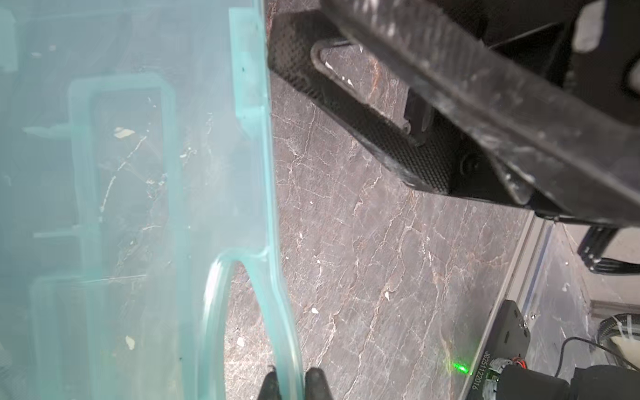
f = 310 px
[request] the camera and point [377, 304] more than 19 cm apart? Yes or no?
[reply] Yes
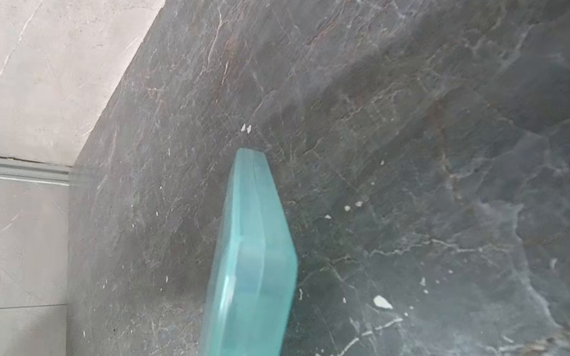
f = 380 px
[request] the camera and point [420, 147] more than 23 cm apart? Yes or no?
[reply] No
